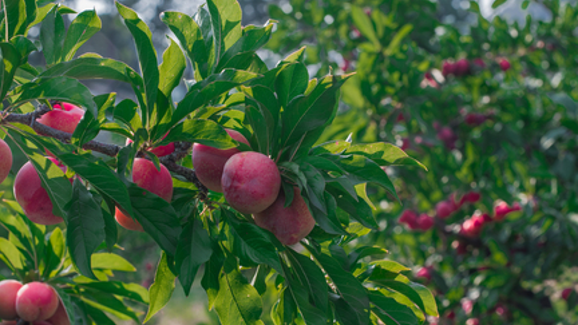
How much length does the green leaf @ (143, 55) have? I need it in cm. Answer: ~9.0 centimetres.
